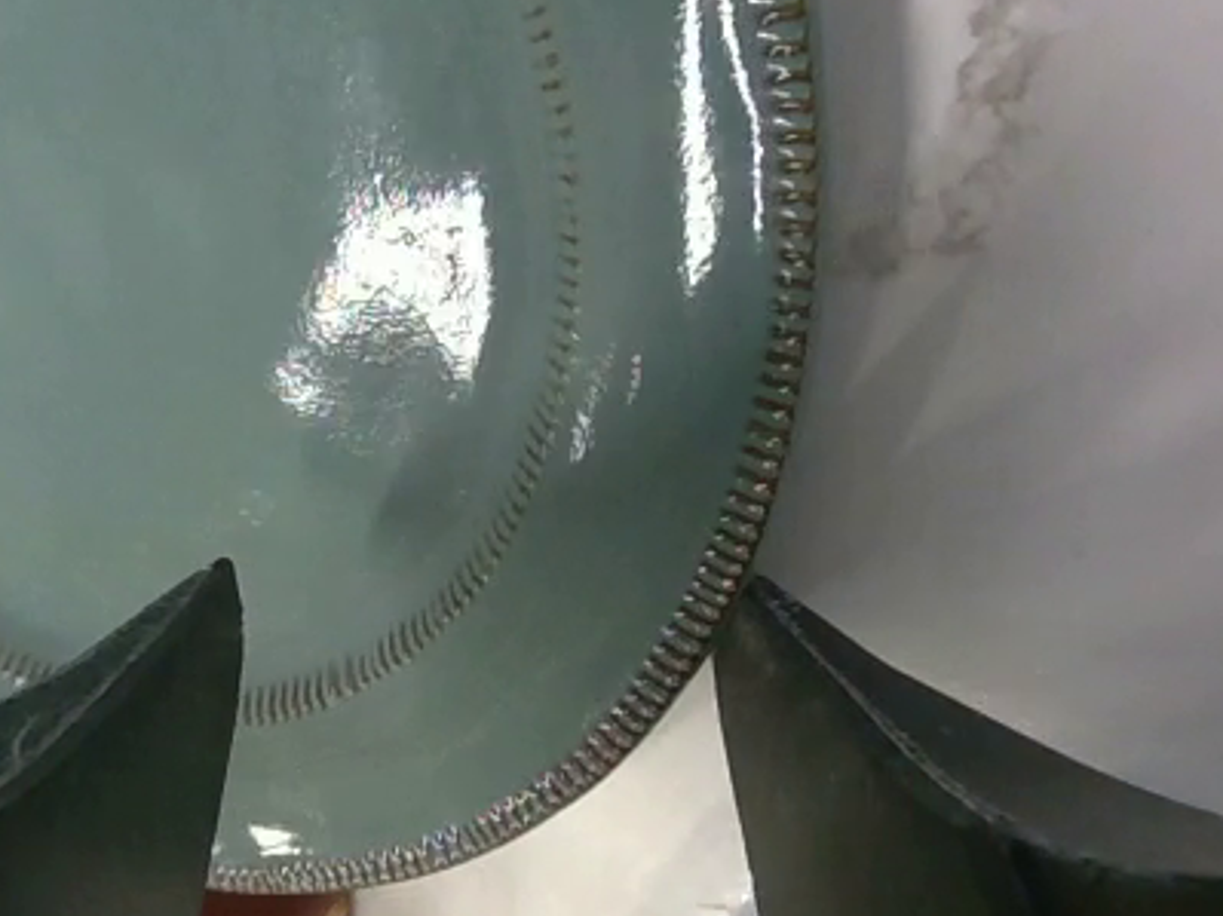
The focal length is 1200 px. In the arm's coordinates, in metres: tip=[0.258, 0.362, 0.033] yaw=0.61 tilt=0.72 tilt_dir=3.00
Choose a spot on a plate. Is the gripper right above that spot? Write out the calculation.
Plate: pixel (133, 139)
Where the gripper would land: (532, 552)
Gap right in the image ≈ -0.062 m
Gap up in the image ≈ 0.051 m
Image right, in the arm's axes = (cos(yaw), sin(yaw)) = (cos(0.61), sin(0.61)) = (0.820, 0.573)
Image up, in the arm's axes = (-sin(yaw), cos(yaw)) = (-0.573, 0.820)
Move = gap right * image right + gap up * image up = -0.062 * (0.820, 0.573) + 0.051 * (-0.573, 0.820) = (-0.080, 0.006) m
New position = tip + move = (0.258, 0.362) + (-0.080, 0.006) = (0.178, 0.368) m
Length of the move = sqrt((-0.080)^2 + 0.006^2) = 0.080 m
Lined up (within 0.02 m)? 0.080 >= 0.02, so no
